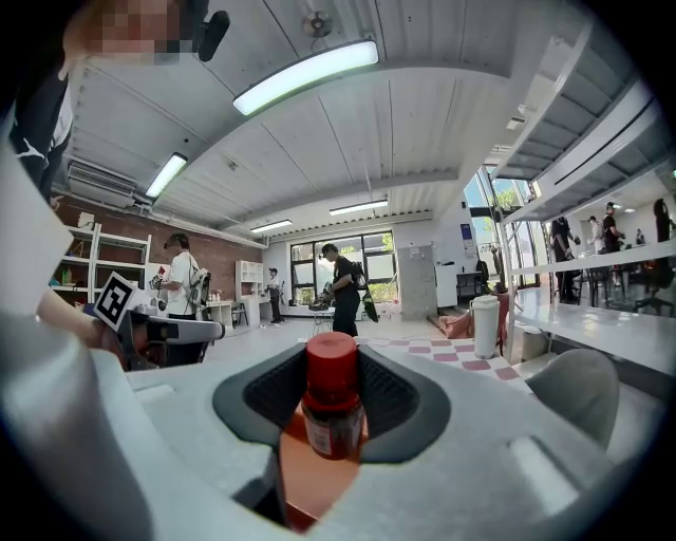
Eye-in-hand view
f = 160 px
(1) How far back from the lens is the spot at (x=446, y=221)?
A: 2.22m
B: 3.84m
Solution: B
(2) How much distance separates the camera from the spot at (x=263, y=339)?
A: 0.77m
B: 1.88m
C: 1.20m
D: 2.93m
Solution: D
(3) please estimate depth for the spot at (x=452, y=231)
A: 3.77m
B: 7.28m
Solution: A
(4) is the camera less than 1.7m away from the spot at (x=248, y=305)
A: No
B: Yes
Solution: A
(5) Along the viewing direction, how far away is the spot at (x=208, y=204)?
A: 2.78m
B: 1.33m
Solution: A
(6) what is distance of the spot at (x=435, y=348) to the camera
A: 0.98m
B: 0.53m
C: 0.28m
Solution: B
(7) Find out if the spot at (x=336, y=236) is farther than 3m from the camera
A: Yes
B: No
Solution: A
